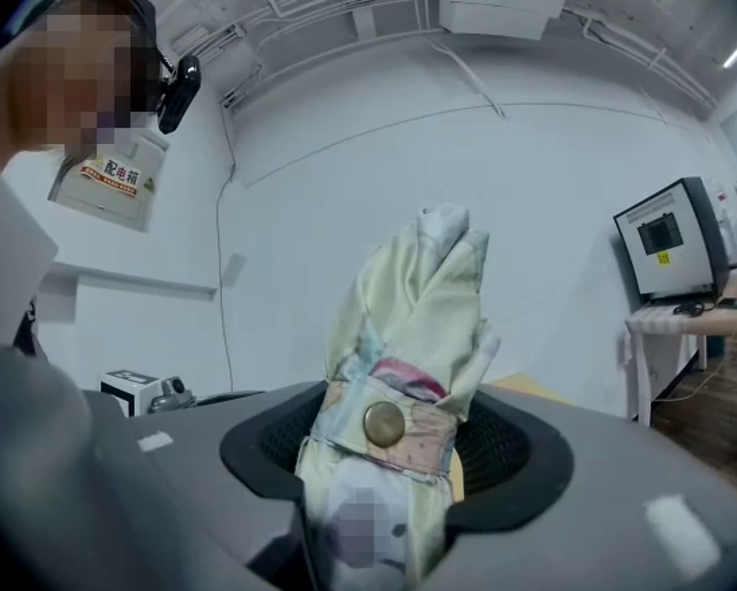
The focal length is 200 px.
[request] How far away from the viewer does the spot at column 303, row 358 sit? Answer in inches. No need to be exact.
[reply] The spot at column 303, row 358 sits about 37in away.
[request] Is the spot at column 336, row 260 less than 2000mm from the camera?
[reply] yes
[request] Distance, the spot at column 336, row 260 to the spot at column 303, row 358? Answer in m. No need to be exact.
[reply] I'd say 0.49m.
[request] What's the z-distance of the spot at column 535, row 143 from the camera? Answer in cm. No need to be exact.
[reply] 75cm or so.
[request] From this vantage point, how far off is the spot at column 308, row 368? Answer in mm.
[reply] Maybe 932mm.
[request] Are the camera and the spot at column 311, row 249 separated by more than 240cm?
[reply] no
